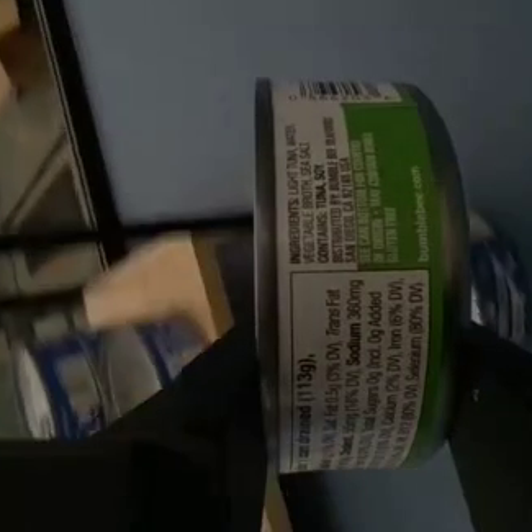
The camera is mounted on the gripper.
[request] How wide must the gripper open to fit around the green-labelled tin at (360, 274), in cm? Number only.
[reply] 3.3
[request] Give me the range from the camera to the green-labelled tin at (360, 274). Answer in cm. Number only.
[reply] 8.2
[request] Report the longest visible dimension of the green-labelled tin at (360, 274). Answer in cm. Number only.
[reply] 7.2
